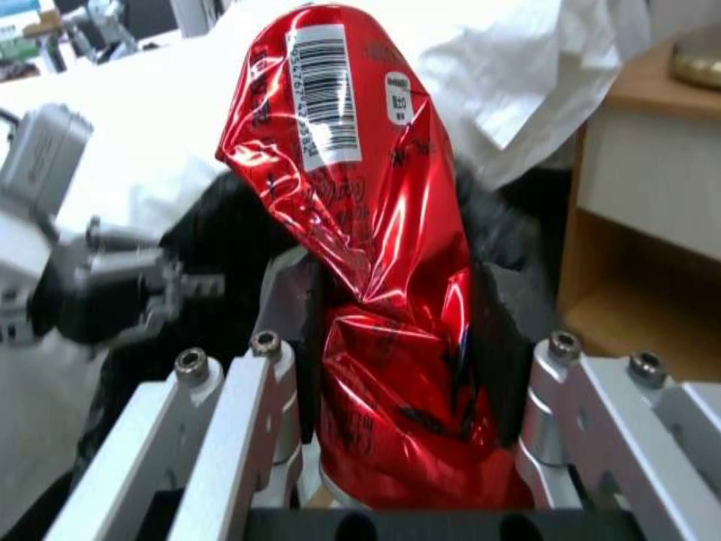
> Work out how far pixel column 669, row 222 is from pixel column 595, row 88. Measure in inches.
Around 7.3 inches.
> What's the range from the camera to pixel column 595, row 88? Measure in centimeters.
Pixel column 595, row 88 sits about 53.6 centimeters away.
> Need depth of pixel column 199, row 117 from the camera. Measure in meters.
Depth: 0.408 meters.
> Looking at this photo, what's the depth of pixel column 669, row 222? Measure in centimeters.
53.9 centimeters.
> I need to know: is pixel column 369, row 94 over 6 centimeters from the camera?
yes
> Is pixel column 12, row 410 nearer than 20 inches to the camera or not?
yes
